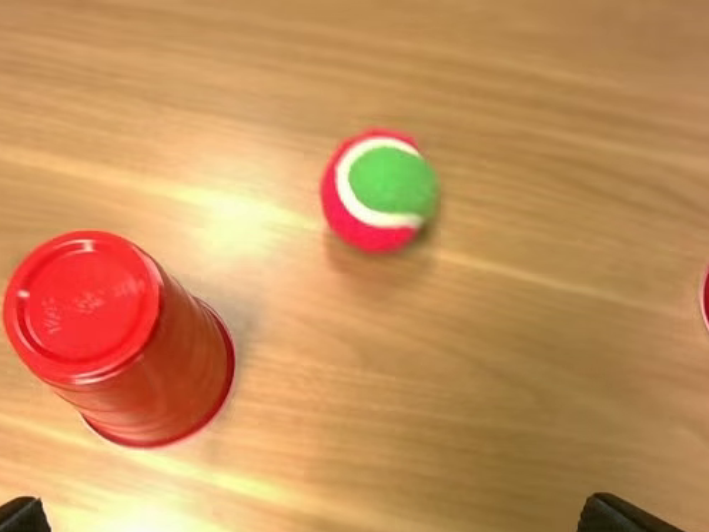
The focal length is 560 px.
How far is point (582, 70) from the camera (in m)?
0.387
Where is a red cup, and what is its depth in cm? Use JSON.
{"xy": [99, 321], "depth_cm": 21.4}
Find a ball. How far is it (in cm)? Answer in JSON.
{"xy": [378, 188], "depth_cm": 29.4}
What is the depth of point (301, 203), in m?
0.354
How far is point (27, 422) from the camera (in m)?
0.313
